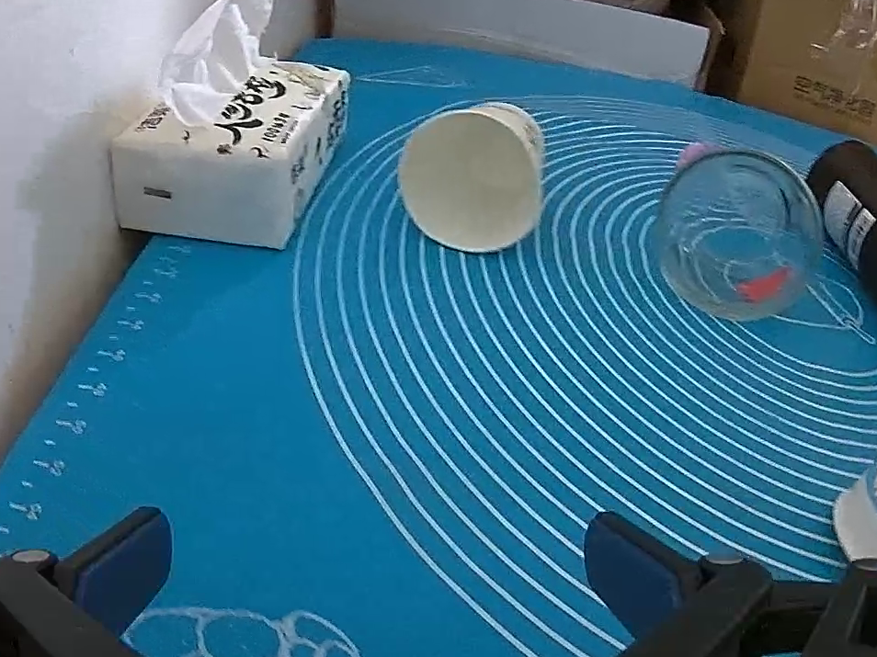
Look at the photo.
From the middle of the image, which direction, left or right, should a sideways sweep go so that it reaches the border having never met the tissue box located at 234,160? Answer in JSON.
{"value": "right"}

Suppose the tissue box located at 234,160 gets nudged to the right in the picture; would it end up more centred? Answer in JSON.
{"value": "yes"}

